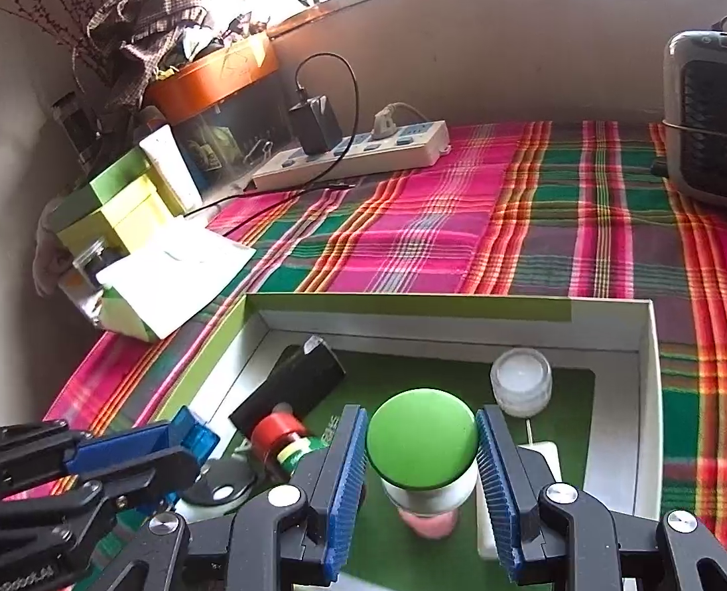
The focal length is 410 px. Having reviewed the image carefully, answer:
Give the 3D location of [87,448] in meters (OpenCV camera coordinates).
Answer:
(-0.128, 0.065, 0.144)

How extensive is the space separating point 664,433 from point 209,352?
255 millimetres

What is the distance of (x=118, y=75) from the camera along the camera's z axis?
543 millimetres

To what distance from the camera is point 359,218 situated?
0.364 metres

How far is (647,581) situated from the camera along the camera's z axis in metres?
0.052

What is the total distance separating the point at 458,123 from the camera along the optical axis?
1.738 feet

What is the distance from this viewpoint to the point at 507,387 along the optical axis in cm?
16.5

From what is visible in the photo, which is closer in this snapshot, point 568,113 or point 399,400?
point 399,400

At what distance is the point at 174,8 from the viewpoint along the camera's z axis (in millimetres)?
505

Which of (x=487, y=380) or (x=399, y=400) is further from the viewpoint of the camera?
(x=487, y=380)

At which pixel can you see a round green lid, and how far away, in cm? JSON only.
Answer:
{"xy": [422, 440], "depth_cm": 11.2}

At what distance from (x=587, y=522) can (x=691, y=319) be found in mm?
174

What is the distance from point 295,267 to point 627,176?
296 mm

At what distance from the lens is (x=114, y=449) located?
0.500 feet

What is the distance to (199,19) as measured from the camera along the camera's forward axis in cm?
54.0

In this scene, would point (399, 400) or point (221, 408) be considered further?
point (221, 408)

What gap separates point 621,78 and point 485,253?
1.055ft

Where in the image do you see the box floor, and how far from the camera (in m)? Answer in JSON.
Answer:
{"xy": [615, 422], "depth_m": 0.148}

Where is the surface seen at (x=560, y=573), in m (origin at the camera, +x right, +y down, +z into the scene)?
(0.035, 0.052, 0.056)
